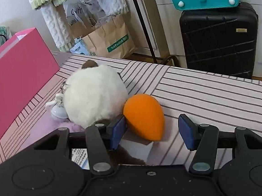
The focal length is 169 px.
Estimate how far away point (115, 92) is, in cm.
15.9
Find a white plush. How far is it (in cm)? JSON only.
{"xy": [94, 96], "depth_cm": 14.7}
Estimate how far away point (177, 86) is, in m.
0.21
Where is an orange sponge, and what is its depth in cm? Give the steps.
Pixel: (145, 116)
Endpoints: (125, 117), (164, 117)
Size in the image = 164 − 125 = 39 px
Physical size ≈ 3.3 cm
Depth = focal length × physical size ÷ size in the image = 169 × 3.3 ÷ 39 = 14.3 cm
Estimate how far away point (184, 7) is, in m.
0.70
